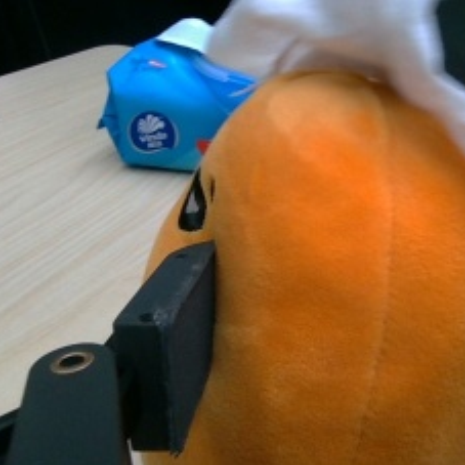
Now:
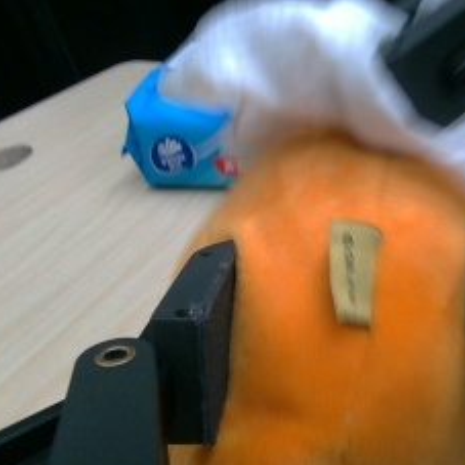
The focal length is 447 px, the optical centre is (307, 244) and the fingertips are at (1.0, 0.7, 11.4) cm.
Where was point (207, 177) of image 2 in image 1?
[189, 158]
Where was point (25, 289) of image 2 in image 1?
out of view
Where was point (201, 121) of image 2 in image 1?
[188, 100]
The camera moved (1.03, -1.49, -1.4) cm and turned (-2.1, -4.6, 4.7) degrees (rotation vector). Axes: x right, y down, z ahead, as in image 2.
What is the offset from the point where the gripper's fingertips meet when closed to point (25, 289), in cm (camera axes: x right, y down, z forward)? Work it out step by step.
In image 1: out of view, so can't triangulate
Depth by eye ≈ 27.2 cm
Right of the camera ≈ -17.3 cm
Down from the camera ≈ 2.8 cm
Offset = (right, down, depth) − fingertips = (-17.3, 2.8, 27.2) − (1.0, 0.7, 11.4) = (-18.3, 2.1, 15.8) cm
Is that point where the fingertips would close? no
